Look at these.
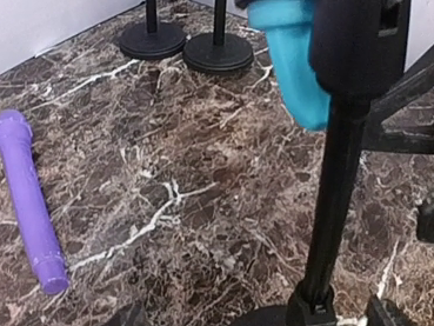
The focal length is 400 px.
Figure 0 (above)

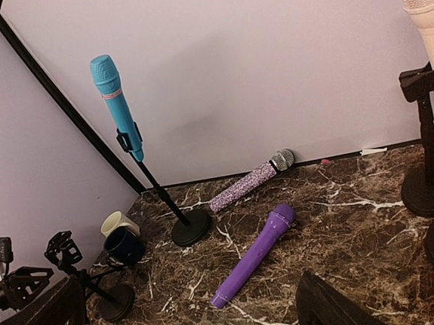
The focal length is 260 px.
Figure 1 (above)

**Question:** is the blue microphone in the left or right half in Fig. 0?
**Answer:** right

